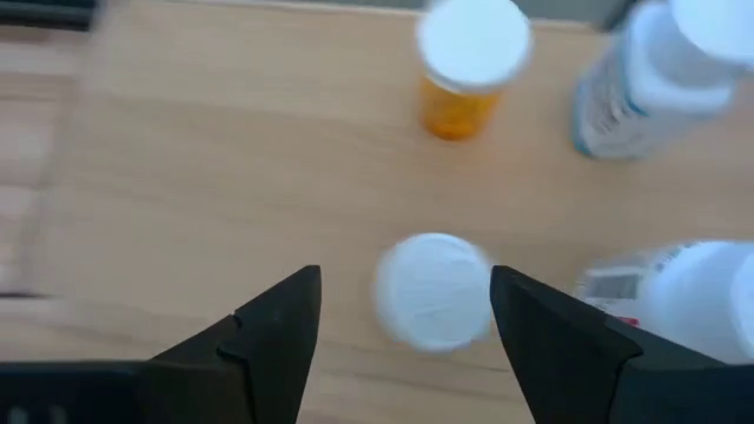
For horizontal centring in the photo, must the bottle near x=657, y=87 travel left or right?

left

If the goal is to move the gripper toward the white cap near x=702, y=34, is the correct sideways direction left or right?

right

